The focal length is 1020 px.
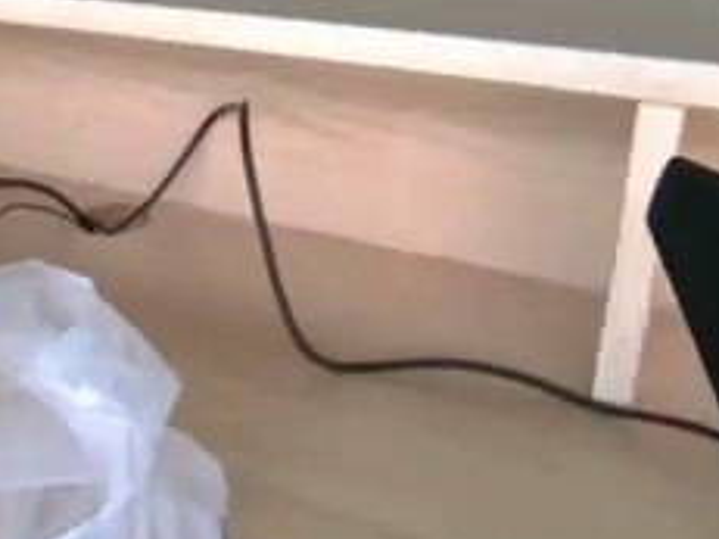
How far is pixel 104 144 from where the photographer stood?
64.2 cm

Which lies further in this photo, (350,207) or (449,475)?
(350,207)

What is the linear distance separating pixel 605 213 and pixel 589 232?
1.3 centimetres

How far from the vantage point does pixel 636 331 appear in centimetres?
47.3

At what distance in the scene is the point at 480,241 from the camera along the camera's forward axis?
1.833 ft

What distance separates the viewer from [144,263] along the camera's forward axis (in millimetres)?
571

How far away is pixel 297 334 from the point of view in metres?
0.504

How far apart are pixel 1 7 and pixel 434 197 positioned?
0.858ft

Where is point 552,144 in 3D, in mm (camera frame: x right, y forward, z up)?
(91, 516, 61)

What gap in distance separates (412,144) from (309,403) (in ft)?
0.528

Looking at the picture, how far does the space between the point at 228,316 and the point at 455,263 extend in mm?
129

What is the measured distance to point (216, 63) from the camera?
1.894 ft

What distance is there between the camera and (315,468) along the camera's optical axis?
0.426 m

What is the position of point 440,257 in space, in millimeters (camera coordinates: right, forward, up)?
(41, 572, 7)

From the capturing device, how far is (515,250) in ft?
1.810

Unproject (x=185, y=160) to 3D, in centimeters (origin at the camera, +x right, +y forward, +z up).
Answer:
(-10.9, 61.6, 6.7)

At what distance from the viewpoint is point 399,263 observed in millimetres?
566

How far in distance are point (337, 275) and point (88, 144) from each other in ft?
0.682

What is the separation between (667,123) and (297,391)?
0.195m

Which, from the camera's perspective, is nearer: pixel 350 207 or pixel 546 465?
pixel 546 465

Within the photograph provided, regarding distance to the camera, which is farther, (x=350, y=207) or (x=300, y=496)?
(x=350, y=207)
